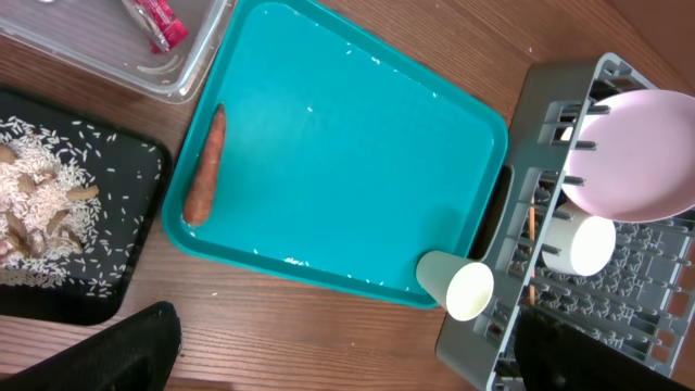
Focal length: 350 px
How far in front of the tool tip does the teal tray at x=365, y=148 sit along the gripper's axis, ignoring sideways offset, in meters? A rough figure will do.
0.36
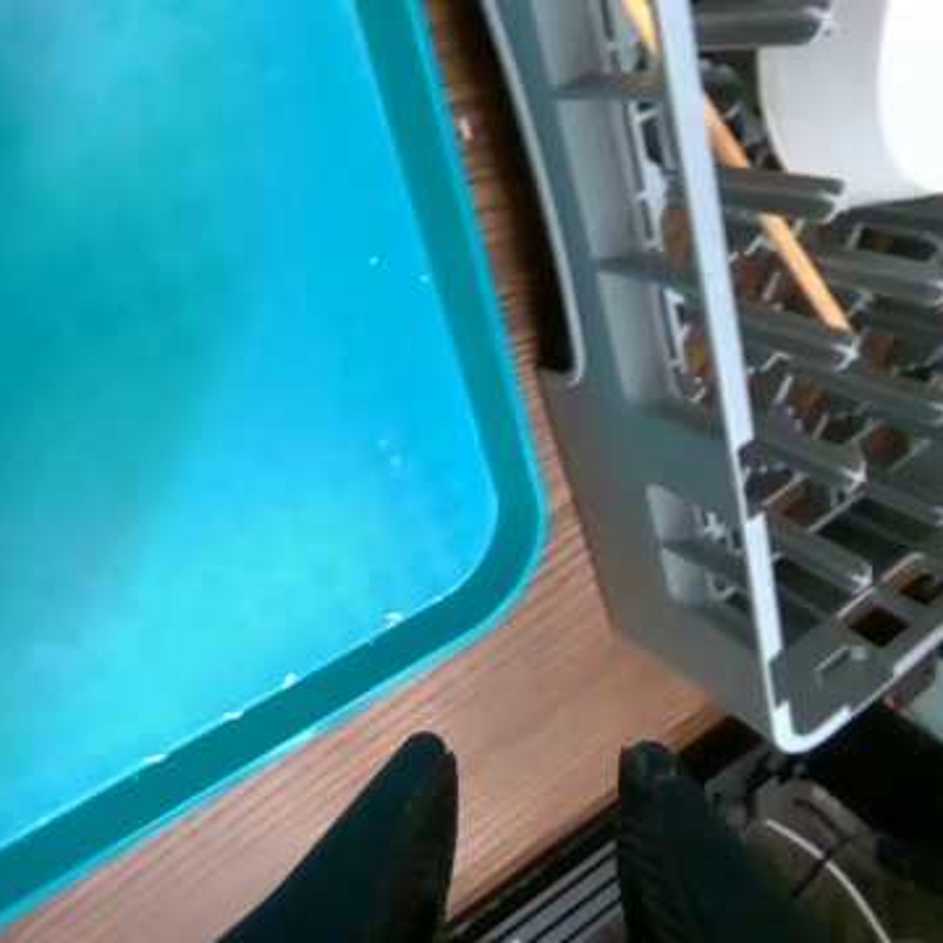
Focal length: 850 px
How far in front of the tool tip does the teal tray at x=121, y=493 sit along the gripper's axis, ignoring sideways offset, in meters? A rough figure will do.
0.16
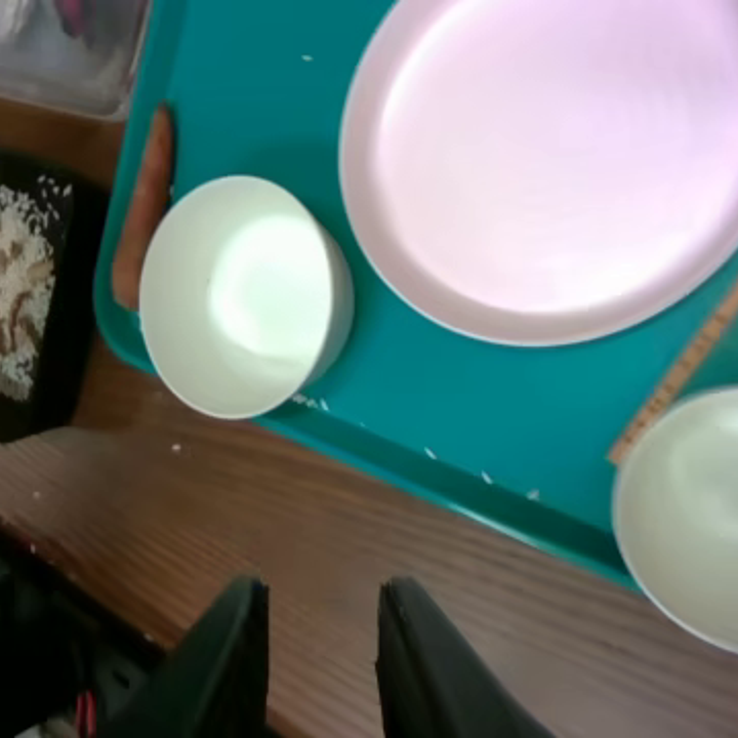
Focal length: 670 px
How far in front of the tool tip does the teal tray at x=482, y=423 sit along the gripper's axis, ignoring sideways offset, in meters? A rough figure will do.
0.20
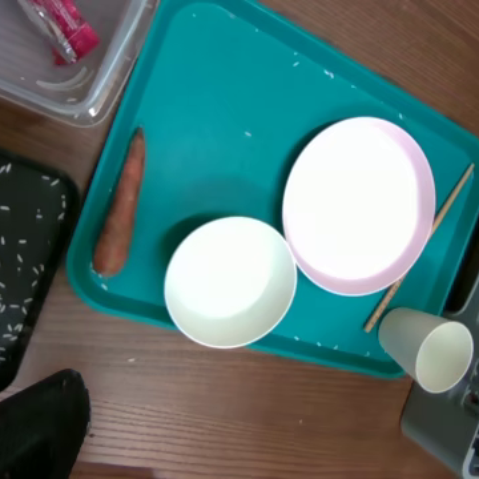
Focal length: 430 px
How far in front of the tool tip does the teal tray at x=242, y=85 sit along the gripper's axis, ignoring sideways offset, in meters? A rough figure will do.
0.35
